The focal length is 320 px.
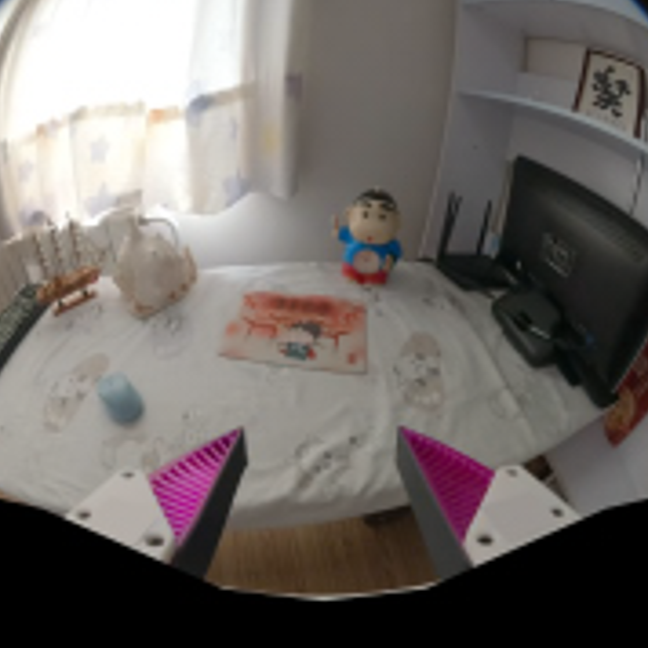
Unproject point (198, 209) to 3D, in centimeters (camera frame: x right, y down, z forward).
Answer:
(-33.0, -29.8, 75.1)

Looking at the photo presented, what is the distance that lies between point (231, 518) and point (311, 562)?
2.590 feet

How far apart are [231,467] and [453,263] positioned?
0.842 meters

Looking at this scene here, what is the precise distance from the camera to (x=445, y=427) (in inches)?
18.09

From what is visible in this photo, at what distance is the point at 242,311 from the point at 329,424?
303 millimetres

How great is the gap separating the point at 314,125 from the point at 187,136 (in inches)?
13.62

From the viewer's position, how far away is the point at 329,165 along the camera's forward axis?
0.838 meters

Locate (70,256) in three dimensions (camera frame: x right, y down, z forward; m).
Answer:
(-0.557, -0.141, 0.519)

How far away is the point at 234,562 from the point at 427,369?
93.8 cm

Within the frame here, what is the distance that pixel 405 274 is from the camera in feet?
2.638

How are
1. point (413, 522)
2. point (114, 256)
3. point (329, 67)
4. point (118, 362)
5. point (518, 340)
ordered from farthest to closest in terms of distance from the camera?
point (413, 522), point (114, 256), point (329, 67), point (518, 340), point (118, 362)

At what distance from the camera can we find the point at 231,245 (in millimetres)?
947

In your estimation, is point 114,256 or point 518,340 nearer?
point 518,340

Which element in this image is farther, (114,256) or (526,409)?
(114,256)

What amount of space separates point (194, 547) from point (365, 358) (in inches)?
19.95

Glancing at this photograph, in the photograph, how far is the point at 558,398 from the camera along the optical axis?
0.508 m

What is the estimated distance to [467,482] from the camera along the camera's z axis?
0.096m

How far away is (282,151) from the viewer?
72.7 cm

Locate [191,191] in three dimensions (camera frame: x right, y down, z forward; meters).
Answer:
(-0.348, -0.344, 0.730)

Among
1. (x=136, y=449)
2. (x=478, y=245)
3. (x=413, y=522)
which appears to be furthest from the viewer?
(x=413, y=522)

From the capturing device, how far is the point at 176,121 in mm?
610

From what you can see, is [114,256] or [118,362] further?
[114,256]

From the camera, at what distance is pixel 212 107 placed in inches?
22.78
